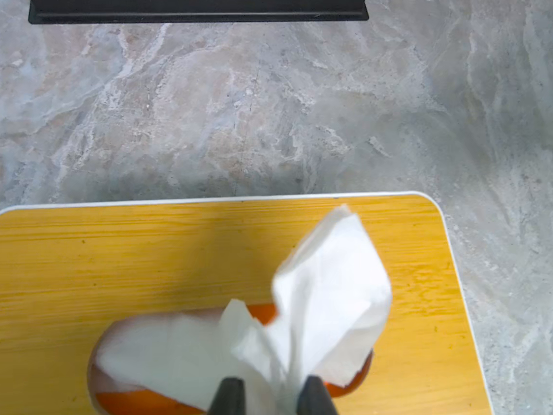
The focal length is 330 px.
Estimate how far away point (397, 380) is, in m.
0.135
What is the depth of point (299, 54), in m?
0.304
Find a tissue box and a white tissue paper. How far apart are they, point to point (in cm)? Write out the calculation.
Tissue box: pixel (71, 268), depth ≈ 13.4 cm
White tissue paper: pixel (323, 316), depth ≈ 9.2 cm
Offset in the image plane ≈ 9.7 cm
Depth offset = 13.4 - 9.2 = 4.2 cm
Straight-line distance = √(offset in the image plane² + depth offset²) = √(9.7² + 4.2²) = 10.6 cm
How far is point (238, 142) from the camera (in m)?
0.267
